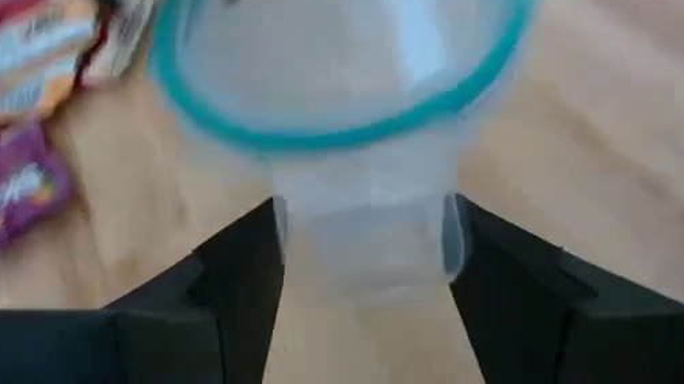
Query: distance from fingertips to the purple packet near (8,189) in cm?
Result: 19.6 cm
